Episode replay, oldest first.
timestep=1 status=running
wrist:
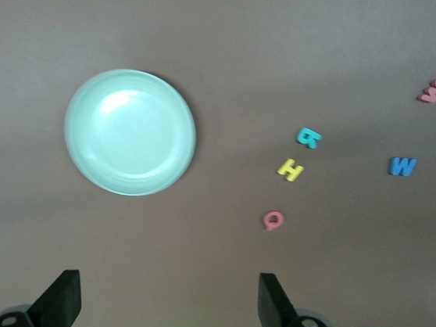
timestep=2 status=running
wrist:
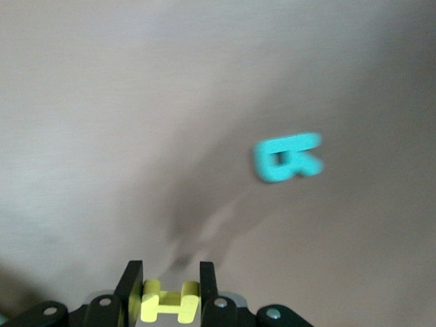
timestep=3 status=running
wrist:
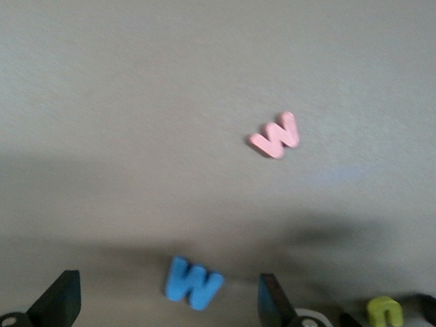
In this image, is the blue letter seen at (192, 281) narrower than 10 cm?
Yes
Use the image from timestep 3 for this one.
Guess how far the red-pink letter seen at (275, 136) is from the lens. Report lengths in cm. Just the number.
21.7
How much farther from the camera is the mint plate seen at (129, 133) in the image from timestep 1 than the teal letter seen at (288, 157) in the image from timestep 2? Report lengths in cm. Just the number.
31.8
